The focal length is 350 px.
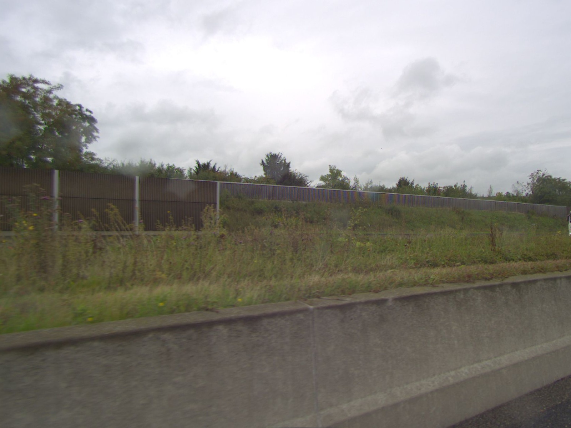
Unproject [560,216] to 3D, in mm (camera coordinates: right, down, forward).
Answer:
(47485, 347, 58373)

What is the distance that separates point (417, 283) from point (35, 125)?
100ft

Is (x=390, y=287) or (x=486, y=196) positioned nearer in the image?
(x=390, y=287)

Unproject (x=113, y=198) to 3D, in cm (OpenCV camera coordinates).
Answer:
(-1004, -89, 2112)

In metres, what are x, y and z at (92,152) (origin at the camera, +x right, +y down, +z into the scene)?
(-16.20, -4.97, 30.47)

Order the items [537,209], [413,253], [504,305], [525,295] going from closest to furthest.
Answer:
[504,305], [525,295], [413,253], [537,209]

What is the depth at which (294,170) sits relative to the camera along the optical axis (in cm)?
4157

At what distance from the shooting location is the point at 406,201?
43.2 metres

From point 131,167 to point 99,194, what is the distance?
10.3 metres

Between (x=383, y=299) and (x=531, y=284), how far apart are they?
1983mm

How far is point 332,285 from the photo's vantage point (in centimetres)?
253

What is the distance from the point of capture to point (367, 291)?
2.54 m

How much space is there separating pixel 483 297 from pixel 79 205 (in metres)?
21.9

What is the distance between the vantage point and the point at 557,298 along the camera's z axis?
356cm

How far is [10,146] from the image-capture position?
23.7m

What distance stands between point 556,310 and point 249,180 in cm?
3427

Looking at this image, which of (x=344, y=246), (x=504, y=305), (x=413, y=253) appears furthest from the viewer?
(x=344, y=246)

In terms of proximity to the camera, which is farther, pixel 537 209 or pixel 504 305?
pixel 537 209

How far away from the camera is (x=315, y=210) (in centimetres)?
3461

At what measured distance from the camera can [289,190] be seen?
119 ft

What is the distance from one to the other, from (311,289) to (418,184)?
5055 cm

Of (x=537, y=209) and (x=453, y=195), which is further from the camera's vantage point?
(x=537, y=209)

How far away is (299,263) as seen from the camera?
4401mm
